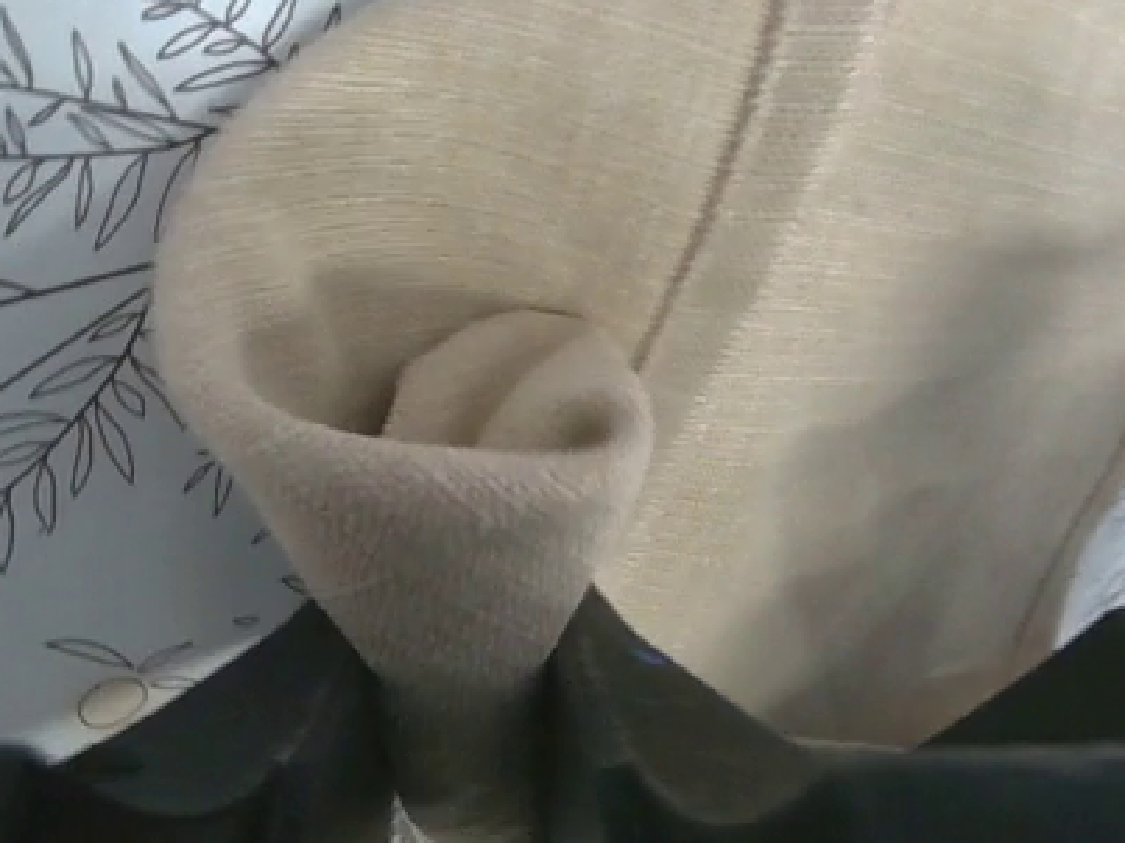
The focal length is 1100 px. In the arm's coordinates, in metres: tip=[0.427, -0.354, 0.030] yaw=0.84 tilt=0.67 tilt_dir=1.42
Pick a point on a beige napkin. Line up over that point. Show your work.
Beige napkin: at (746, 255)
Where the gripper would land: (436, 540)
Offset right in the picture ≈ 0.047 m
Offset up in the picture ≈ 0.034 m
Picture right, in the arm's axes = (cos(yaw), sin(yaw)) = (cos(0.84), sin(0.84)) = (0.667, 0.745)
Picture up, in the arm's axes = (-sin(yaw), cos(yaw)) = (-0.745, 0.667)
Move = offset right × picture right + offset up × picture up = 0.047 × (0.667, 0.745) + 0.034 × (-0.745, 0.667) = (0.006, 0.058) m
New position = tip + move = (0.427, -0.354) + (0.006, 0.058) = (0.433, -0.296) m
Length of the move = √(0.006² + 0.058²) = 0.058 m
Lined up before moving (within 0.02 m)? 0.058 ≥ 0.02, so no
